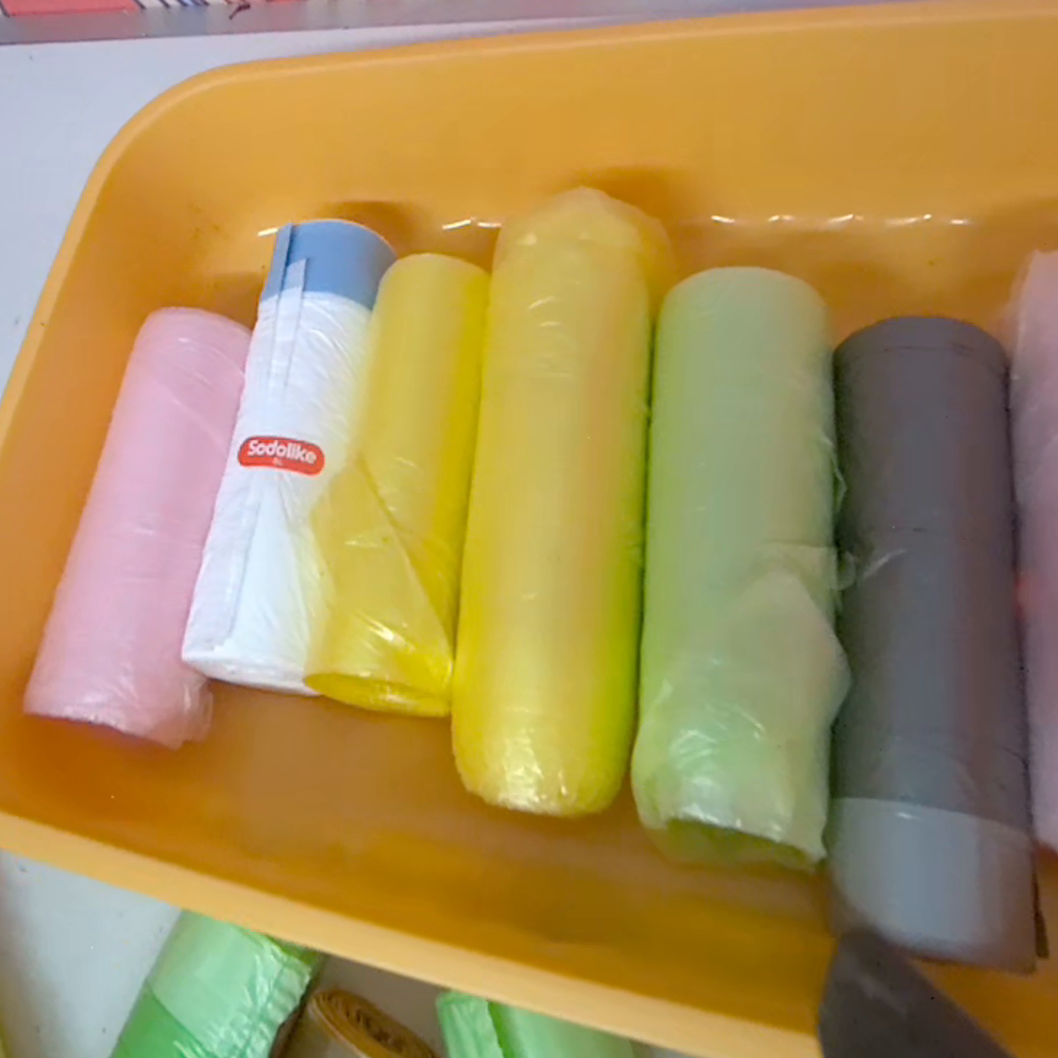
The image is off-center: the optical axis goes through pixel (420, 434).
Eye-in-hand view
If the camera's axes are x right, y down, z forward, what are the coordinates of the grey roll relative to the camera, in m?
[0.130, 0.042, 0.233]

